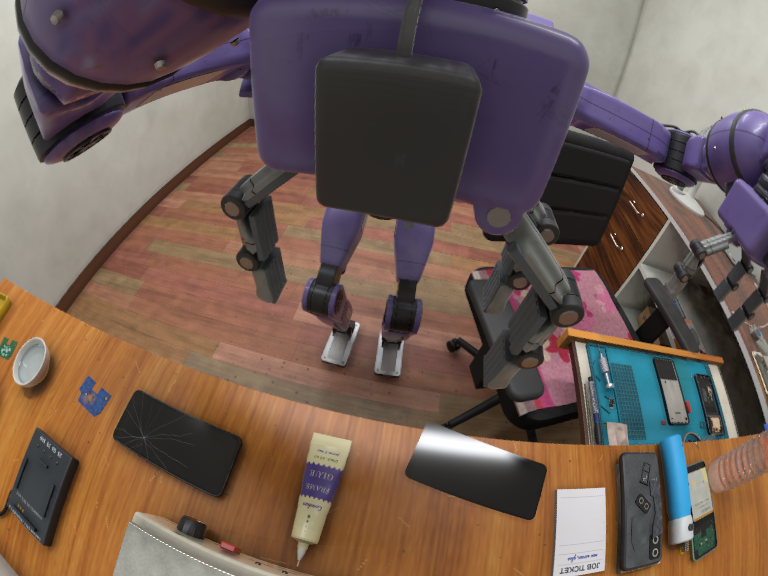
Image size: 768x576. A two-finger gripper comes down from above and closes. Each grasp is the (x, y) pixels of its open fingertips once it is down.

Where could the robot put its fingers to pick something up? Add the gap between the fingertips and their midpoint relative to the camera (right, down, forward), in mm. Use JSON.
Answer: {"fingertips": [[159, 475], [189, 409]], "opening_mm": 90, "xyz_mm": [-240, 175, 295]}

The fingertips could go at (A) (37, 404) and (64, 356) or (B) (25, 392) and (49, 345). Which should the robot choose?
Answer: B

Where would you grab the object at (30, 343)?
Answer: [[25, 391], [51, 346]]

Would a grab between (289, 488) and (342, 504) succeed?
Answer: Yes

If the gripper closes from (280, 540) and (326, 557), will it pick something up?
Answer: No

